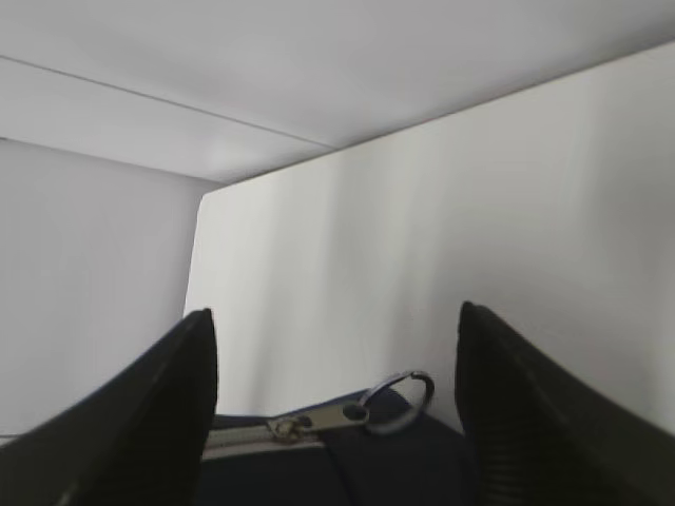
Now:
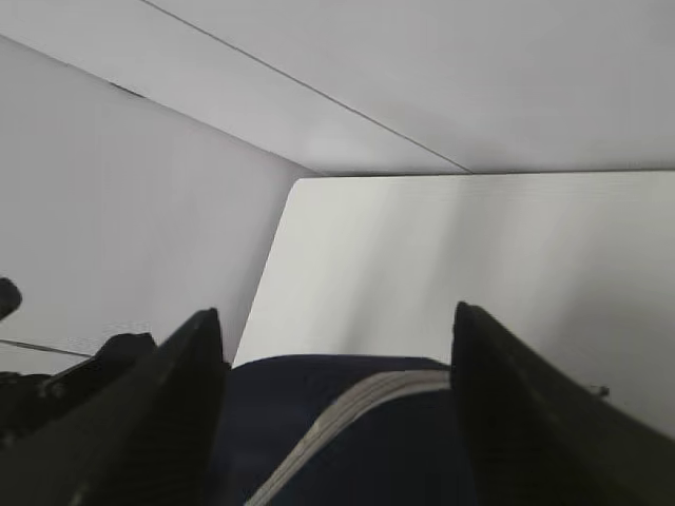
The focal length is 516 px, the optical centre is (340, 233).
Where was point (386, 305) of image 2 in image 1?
[288, 311]
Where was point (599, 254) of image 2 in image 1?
[459, 206]
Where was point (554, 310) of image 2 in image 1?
[428, 281]
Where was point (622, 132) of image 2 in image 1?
[433, 55]
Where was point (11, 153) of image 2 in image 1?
out of view
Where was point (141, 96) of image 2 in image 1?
[10, 139]
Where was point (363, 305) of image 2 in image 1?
[270, 315]
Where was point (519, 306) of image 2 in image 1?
[398, 284]
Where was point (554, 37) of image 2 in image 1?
out of view
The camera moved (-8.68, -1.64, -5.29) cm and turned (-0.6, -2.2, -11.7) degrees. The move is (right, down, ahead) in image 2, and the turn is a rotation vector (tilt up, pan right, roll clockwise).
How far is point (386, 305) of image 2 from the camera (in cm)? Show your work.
In image 1: (288, 311)
Lens distortion: small
With the camera's turn undone = (288, 311) rotated by (0.6, 2.2, 11.7) degrees = (294, 295)
Parallax in x = 294 - 386 = -92 px
Pixels from centre = 294 - 340 = -46 px
Depth = (focal length × move right - pixels from centre × move ahead) / parallax = (516 × (-8.68) - (-46) × (-5.29)) / (-92) = (-4478.88 - 243.34) / (-92) = -4722.22 / (-92) = 51.3 cm
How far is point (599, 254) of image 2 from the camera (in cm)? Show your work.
In image 1: (459, 206)
Lens distortion: small
With the camera's turn undone = (459, 206) rotated by (0.6, 2.2, 11.7) degrees = (484, 227)
Parallax in x = 484 - 599 = -115 px
Pixels from centre = 484 - 340 = 144 px
Depth = (focal length × move right - pixels from centre × move ahead) / parallax = (516 × (-8.68) - 144 × (-5.29)) / (-115) = (-4478.88 - (-761.76)) / (-115) = -3717.12 / (-115) = 32.3 cm
